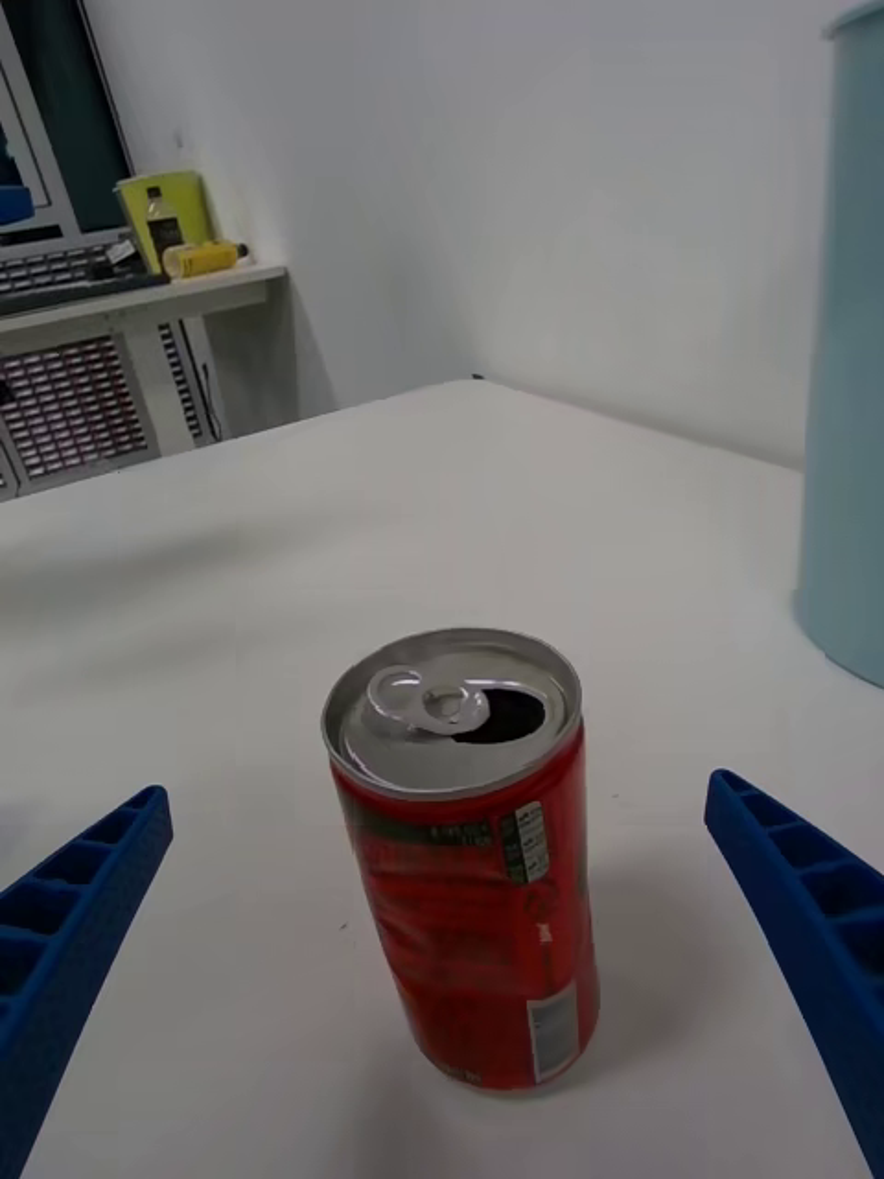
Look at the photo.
In reality, the can at [468, 866] is 5 cm wide.
